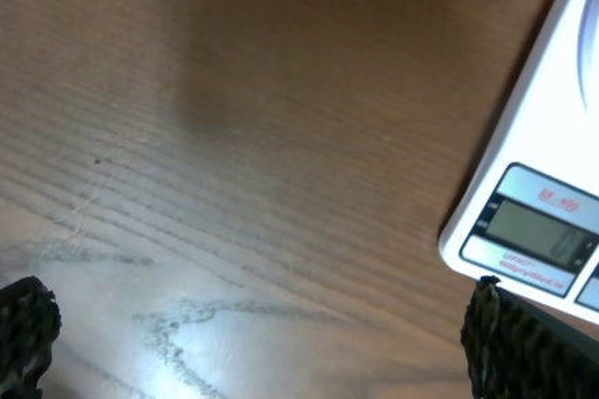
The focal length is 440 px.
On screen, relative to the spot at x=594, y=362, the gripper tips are higher.
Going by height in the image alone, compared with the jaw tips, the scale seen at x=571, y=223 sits higher.
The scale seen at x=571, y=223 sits 20 cm from the gripper's fingertips.
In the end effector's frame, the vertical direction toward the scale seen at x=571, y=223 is down.
